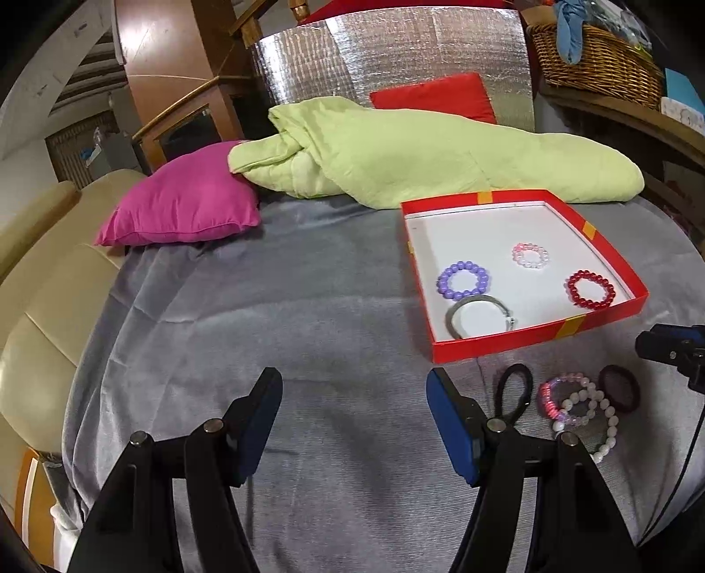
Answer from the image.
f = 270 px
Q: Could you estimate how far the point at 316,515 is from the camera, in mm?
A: about 153mm
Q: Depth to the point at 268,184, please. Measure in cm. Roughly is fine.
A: about 47cm
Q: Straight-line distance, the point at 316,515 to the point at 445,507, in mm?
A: about 94mm
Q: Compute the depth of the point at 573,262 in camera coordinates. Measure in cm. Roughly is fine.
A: about 25cm
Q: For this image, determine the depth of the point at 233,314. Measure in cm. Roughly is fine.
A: about 34cm
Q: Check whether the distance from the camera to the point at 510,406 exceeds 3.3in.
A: yes
